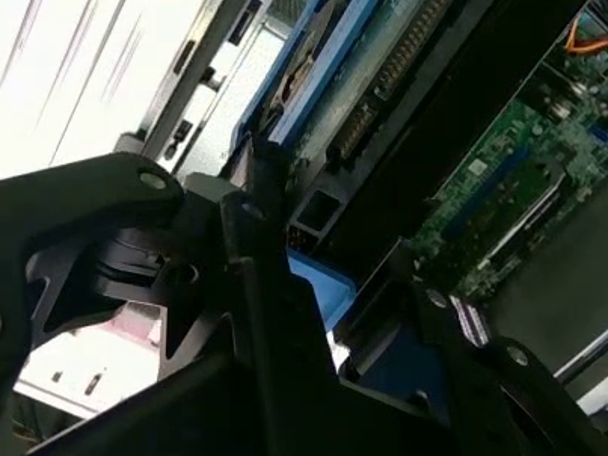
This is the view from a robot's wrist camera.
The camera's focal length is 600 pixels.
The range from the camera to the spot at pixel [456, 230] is 543 mm.
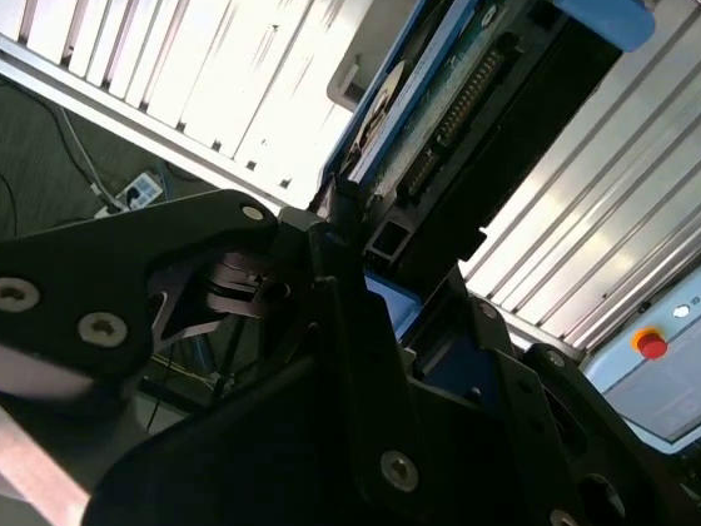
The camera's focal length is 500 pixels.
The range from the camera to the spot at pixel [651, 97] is 477 mm.
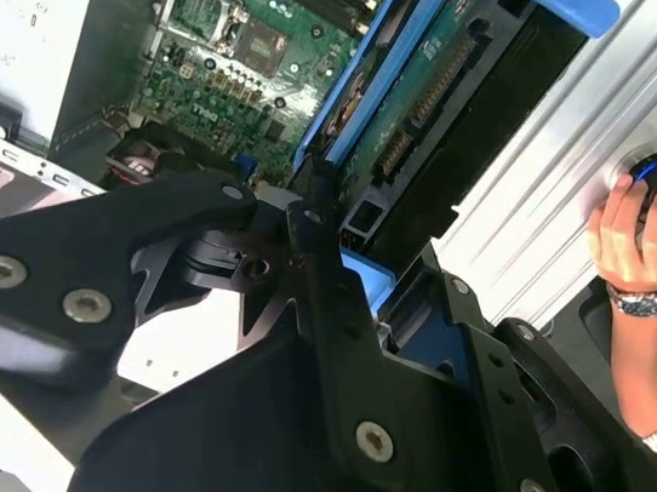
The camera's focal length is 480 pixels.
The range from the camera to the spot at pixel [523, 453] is 75 mm.
